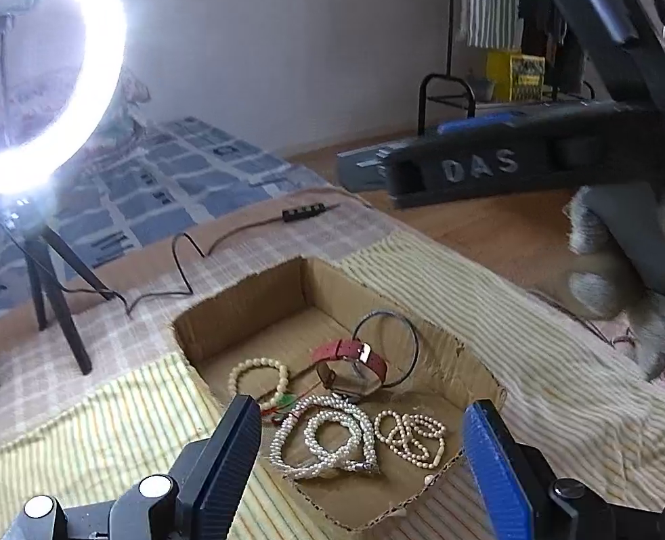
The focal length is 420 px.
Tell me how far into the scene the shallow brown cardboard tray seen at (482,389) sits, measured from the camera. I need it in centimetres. 31 cm
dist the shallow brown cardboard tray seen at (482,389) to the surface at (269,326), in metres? 0.23 m
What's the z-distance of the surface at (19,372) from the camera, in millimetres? 395 mm
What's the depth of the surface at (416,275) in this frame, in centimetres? 51 cm
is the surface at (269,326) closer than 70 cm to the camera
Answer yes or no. yes
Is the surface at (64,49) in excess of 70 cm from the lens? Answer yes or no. no
